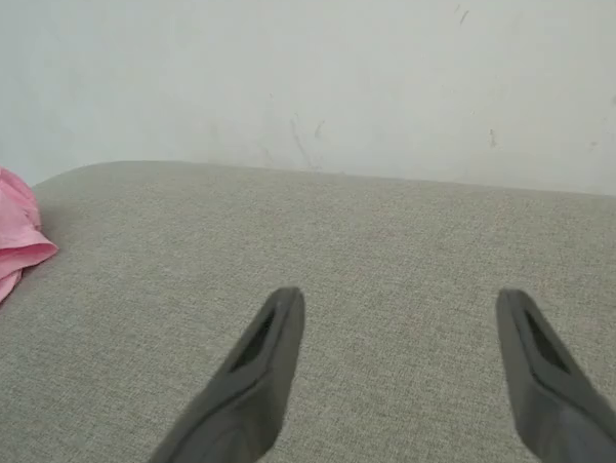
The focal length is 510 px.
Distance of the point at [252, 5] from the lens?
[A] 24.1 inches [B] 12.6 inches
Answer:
A
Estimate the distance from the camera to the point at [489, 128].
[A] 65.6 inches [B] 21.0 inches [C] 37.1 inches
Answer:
B
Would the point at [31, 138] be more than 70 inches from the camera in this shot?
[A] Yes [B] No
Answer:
B
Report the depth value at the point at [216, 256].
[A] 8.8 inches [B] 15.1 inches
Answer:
B
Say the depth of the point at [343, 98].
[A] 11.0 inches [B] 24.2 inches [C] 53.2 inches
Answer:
B
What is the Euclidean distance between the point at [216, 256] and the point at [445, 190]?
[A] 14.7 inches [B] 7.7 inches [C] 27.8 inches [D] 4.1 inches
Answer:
B
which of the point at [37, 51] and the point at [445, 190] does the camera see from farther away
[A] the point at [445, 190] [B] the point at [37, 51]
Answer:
B
